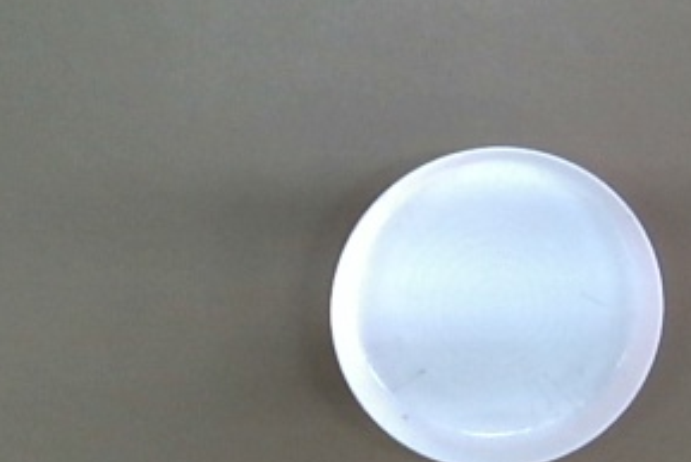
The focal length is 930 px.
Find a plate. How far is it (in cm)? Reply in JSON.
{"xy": [498, 276], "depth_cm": 52.7}
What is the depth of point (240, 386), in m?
0.529
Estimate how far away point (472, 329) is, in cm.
53.0
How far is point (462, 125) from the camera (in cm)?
51.4
